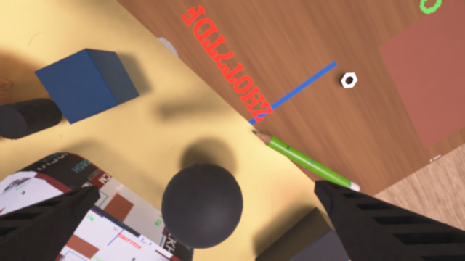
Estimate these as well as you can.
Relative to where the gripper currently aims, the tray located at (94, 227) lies 11 centimetres to the left and 8 centimetres down.
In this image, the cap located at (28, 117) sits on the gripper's left.
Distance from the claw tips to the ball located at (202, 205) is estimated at 3 centimetres.
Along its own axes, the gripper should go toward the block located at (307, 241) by 7 centimetres to the right and 8 centimetres down.
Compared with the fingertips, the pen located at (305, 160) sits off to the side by 7 centimetres to the right.
